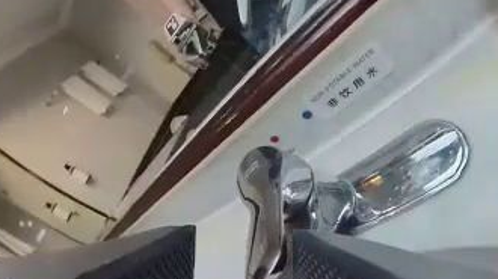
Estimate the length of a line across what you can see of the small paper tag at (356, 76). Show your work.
Real size ≈ 9.6 cm
Endpoints: (313, 111), (385, 54)
Apparent size = √((385 − 313)² + (111 − 54)²) = 92 px
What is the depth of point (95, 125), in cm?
131.3
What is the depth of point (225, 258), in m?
0.31
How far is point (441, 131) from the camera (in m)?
0.16
